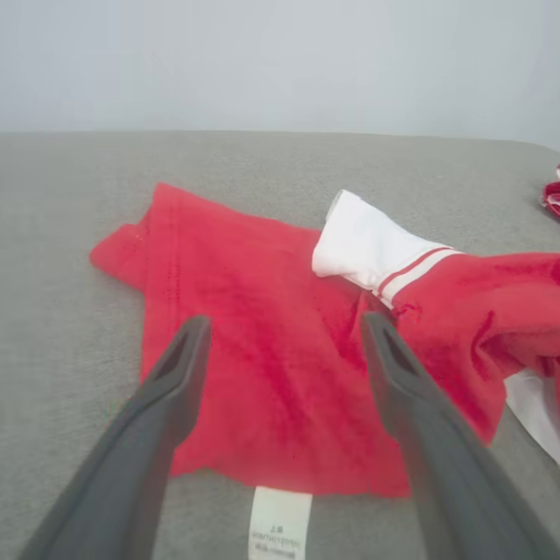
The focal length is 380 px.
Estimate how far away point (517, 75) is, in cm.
69.9
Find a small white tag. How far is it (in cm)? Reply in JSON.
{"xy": [280, 508], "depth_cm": 17.6}
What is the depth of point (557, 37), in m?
0.664
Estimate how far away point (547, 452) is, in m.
0.235
